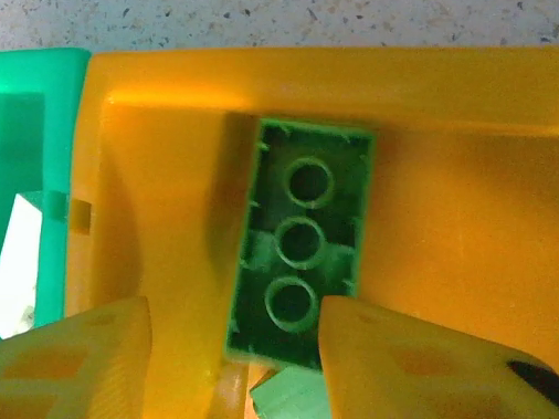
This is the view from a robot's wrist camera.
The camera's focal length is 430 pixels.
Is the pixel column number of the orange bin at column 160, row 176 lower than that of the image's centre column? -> Yes.
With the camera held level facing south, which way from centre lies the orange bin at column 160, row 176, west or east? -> East.
